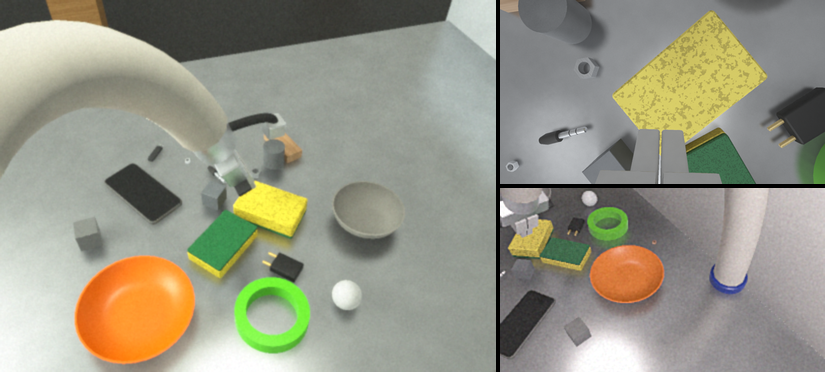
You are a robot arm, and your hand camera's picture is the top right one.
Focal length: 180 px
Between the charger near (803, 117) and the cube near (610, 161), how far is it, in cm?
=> ~17.4 cm
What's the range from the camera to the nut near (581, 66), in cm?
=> Close to 17.8 cm.
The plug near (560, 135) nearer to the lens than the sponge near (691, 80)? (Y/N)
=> N.
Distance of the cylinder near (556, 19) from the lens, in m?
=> It's 0.140 m away.
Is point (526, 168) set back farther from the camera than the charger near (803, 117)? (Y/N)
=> Y.
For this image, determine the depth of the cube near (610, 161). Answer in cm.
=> That's 15.2 cm.
